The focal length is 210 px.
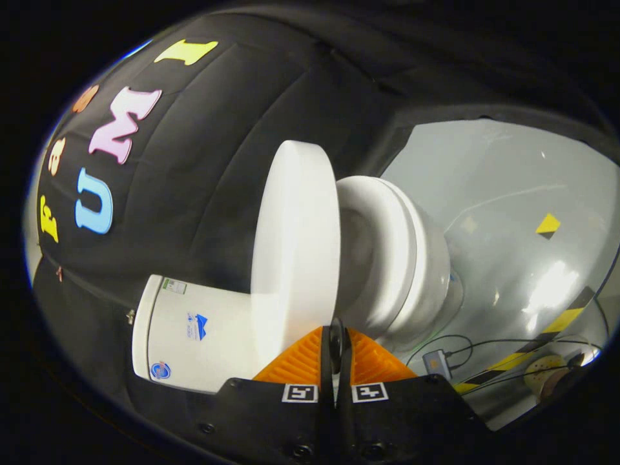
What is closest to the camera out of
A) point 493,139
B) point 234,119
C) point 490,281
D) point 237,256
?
point 490,281

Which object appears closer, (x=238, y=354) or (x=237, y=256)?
(x=238, y=354)

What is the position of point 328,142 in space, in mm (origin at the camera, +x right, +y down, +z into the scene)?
(64, -422, 790)

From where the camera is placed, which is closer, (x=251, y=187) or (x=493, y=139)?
(x=493, y=139)

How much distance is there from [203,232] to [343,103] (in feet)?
2.764

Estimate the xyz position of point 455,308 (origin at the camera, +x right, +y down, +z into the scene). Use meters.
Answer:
(0.335, 0.204, 0.379)

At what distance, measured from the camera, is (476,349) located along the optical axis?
0.285 meters

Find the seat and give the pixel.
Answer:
[391, 245]

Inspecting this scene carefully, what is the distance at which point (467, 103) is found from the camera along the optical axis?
1.446 ft

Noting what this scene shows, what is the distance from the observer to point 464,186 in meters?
0.501

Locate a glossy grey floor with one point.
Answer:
(517, 194)

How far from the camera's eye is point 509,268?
1.004ft

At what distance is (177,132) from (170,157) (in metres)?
0.109

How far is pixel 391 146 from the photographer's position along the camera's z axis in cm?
87.3

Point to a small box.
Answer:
[435,363]

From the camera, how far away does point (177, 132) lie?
1.892 ft

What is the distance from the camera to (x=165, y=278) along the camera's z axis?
48.0 centimetres

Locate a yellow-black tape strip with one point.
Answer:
[549, 330]

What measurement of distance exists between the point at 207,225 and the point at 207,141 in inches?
15.40

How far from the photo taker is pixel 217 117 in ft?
1.953

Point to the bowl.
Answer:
(433, 271)
